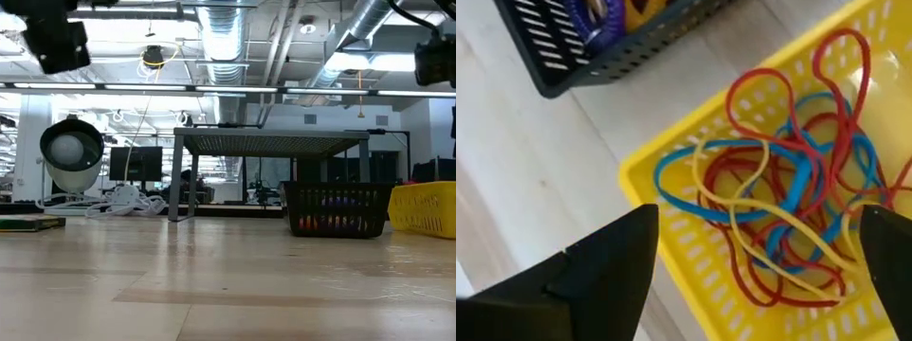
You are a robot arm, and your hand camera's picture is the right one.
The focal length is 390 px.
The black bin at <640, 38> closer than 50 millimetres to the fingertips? nope
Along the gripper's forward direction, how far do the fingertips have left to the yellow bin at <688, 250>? 50 millimetres.
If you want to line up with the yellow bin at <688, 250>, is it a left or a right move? Left, judging by the image.
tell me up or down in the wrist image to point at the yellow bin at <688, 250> Camera frame says down.
